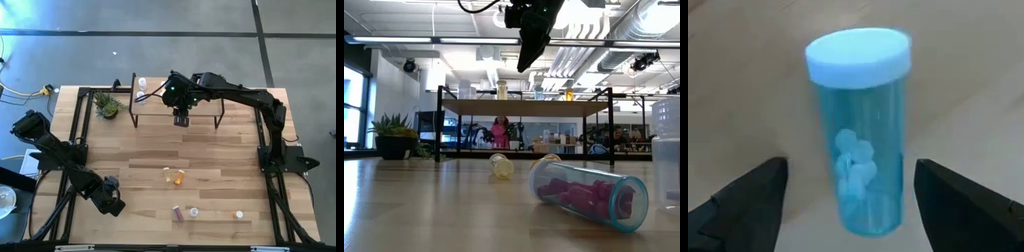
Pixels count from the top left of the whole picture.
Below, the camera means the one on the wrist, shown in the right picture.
What's the vertical misalignment between the gripper heading and the green-blue bottle @ <860, 144>, seen in the wrist cam? Report lengths in millimetres. I'd say 8 mm up.
the depth at the green-blue bottle @ <860, 144>? Report lengths in millimetres. Its depth is about 112 mm.
